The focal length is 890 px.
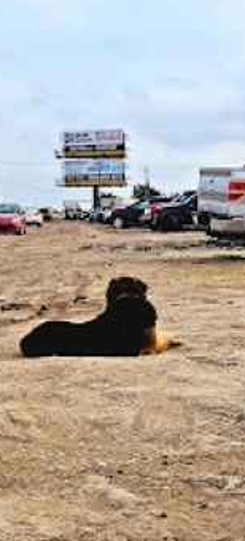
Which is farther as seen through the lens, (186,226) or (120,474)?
(186,226)

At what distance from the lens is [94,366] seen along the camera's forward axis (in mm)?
6928

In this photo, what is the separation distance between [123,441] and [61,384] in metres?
1.48

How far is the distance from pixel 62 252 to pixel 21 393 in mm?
16934

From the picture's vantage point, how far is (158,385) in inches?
246

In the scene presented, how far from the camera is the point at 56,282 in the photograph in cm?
1445

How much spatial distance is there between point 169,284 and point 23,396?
7414mm

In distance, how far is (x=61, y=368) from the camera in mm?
6840

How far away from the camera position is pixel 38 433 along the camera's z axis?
5.10m

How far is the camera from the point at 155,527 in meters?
3.64

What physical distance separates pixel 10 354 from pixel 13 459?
3.21m

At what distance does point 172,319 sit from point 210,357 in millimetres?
2311

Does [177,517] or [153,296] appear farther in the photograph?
[153,296]

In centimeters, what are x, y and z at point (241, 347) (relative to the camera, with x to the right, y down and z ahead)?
(103, 67, 773)

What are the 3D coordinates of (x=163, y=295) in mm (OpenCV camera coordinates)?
(538, 330, 11827)

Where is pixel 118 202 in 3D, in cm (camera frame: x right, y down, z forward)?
(-32, -526, 6951)

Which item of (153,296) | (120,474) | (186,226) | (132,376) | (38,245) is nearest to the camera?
(120,474)

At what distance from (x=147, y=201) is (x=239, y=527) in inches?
1771

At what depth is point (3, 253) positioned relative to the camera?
76.3ft

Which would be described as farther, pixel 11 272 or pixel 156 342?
pixel 11 272

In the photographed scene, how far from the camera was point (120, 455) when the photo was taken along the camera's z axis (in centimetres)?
468

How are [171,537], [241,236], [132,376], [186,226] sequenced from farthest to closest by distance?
[186,226] → [241,236] → [132,376] → [171,537]

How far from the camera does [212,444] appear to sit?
486cm
